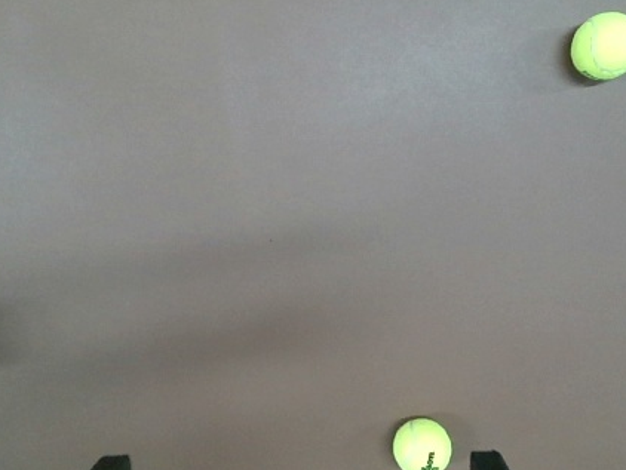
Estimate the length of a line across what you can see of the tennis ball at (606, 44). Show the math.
Actual size ≈ 6.4 cm
Edge pixels: (606, 12), (606, 79)
Apparent size = 79 − 12 = 67 px
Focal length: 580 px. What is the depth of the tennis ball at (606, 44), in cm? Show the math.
Distance = focal length × actual size / apparent size = 580 × 6.4 / 67 = 55.4 cm
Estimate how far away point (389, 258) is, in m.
0.663
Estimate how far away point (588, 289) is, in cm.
66.6
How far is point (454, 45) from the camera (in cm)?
61.4
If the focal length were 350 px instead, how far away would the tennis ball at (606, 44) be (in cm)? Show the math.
Distance = focal length × actual size / apparent size = 350 × 6.4 / 67 = 33.4 cm
